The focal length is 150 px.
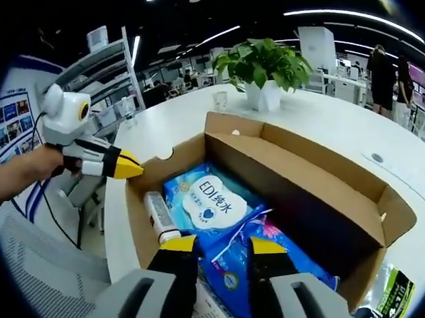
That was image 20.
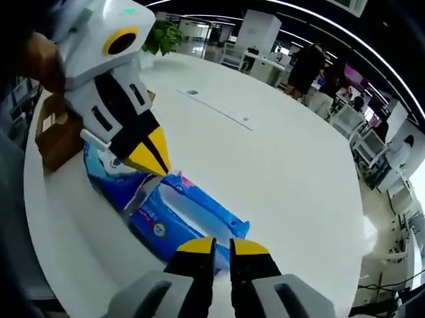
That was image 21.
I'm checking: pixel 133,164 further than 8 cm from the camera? yep
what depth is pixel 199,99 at 45.5 cm
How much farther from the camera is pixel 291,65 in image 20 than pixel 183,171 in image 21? 11.7 cm
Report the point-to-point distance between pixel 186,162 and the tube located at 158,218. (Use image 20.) 11.1 cm
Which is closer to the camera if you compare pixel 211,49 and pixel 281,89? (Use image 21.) pixel 281,89
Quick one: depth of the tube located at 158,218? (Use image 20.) 18.6 cm
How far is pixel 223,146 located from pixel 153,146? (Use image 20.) 36.5 cm
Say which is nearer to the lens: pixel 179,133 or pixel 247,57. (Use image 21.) pixel 179,133
